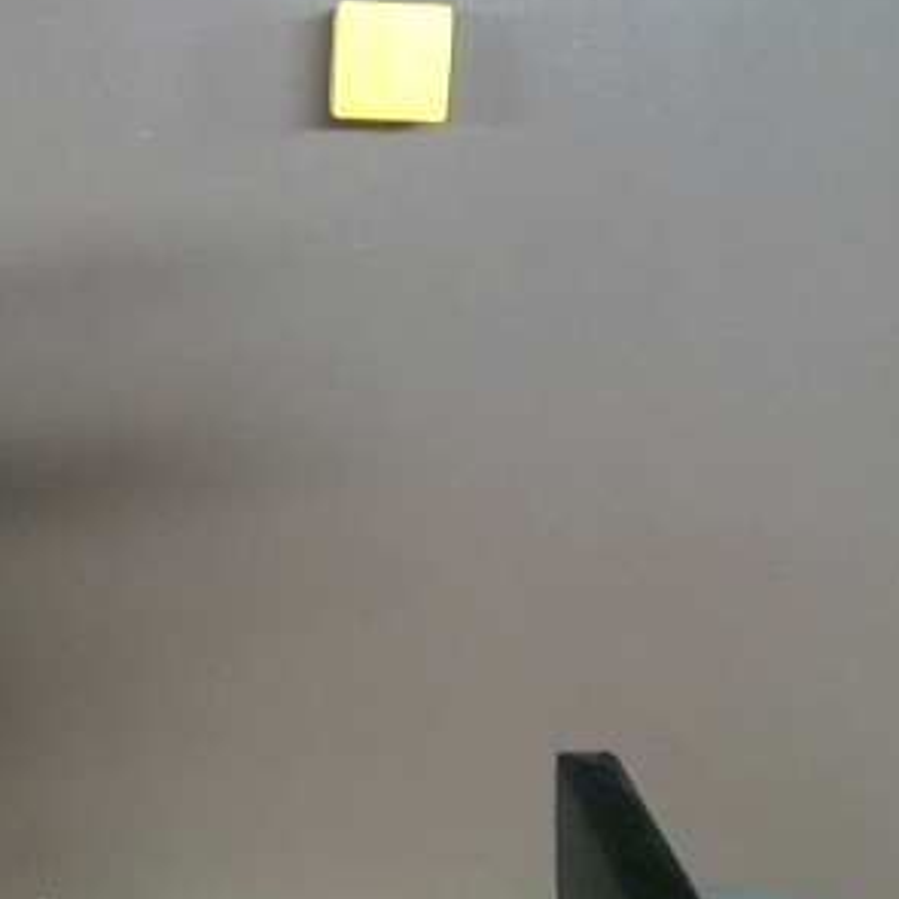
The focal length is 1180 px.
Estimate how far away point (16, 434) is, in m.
0.601
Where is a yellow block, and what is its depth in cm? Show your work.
Location: (391, 44)
Endpoints: (333, 59), (449, 65)
Size in pixels = √((449 − 333)² + (65 − 59)²) = 116 px
Physical size ≈ 5.0 cm
Depth = focal length × physical size ÷ size in pixels = 1180 × 5.0 ÷ 116 = 50.9 cm
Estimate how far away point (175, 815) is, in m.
0.651
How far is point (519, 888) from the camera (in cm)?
66.0
